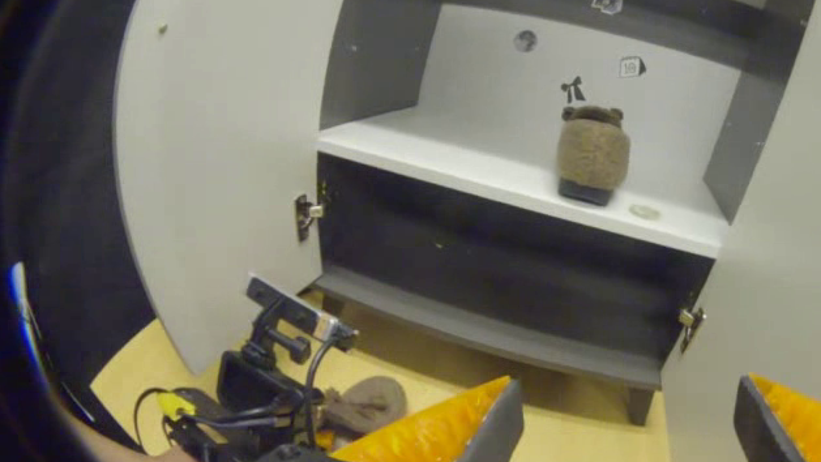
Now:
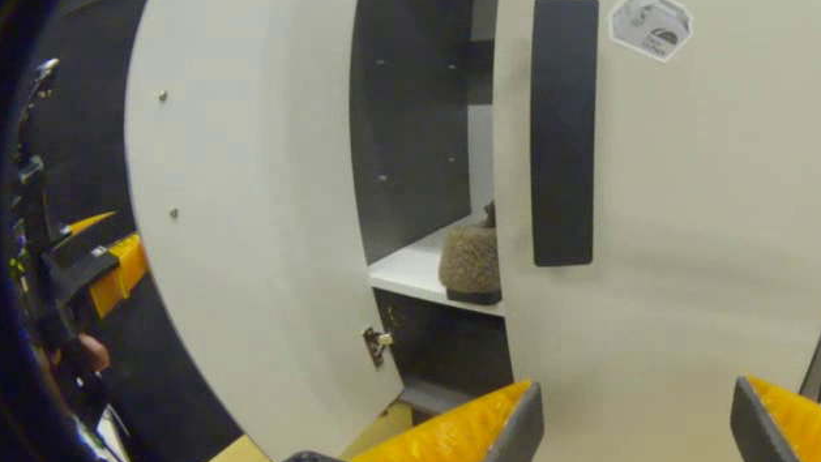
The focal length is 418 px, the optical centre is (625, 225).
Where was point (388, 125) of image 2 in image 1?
[373, 3]
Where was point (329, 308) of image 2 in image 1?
[270, 166]
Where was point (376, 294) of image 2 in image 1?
[321, 160]
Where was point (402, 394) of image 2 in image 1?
[319, 279]
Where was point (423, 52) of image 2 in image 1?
out of view
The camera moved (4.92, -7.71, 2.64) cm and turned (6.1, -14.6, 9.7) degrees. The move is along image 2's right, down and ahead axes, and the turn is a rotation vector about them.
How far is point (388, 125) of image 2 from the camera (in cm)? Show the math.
Match in image 1: (373, 3)
Lens distortion: too large to triangulate
Depth by eye ≈ 45.2 cm
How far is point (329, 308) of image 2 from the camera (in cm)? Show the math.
Match in image 1: (270, 166)
Lens distortion: too large to triangulate
Depth by eye ≈ 35.9 cm
